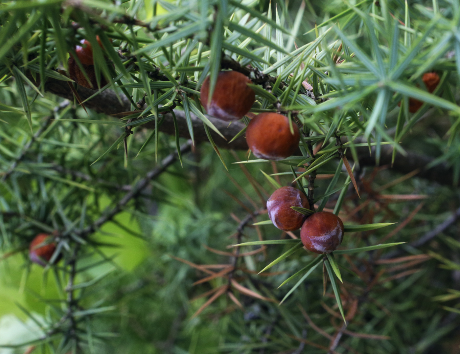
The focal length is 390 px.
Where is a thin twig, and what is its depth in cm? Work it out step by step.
Location: (135, 189)
Edge pixels: (79, 235), (191, 141)
Apparent size = √((191 - 79)² + (235 - 141)²) = 146 px
True size ≈ 3.8 cm
Depth = focal length · true size / apparent size = 390 · 3.8 / 146 = 10.2 cm
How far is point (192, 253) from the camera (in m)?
0.131
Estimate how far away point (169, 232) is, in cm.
14.0
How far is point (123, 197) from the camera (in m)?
0.107
